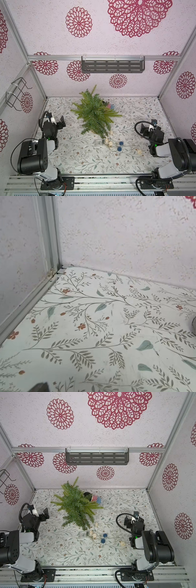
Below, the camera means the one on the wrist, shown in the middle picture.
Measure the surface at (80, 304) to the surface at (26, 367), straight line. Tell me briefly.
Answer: Approximately 14 cm.
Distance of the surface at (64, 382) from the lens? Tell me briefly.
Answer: I'd say 22 cm.
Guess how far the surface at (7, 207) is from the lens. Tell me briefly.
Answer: Approximately 32 cm.
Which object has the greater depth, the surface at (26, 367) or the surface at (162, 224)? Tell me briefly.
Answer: The surface at (162, 224) lies farther out.
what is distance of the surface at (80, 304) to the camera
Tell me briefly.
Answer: Looks like 35 cm.
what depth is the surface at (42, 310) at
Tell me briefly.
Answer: That's 33 cm.
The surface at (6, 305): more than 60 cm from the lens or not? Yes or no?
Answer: No.
